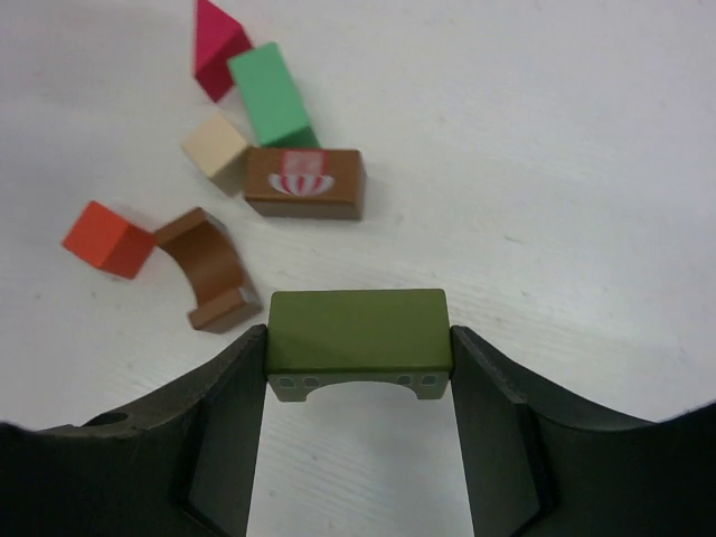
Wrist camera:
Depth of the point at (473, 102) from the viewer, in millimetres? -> 251 mm
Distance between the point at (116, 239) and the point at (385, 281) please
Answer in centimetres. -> 14.3 cm
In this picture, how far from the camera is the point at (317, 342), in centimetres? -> 14.2 cm
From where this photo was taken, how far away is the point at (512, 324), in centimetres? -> 22.5 cm
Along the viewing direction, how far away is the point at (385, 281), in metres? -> 0.237 m
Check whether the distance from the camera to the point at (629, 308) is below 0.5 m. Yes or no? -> yes
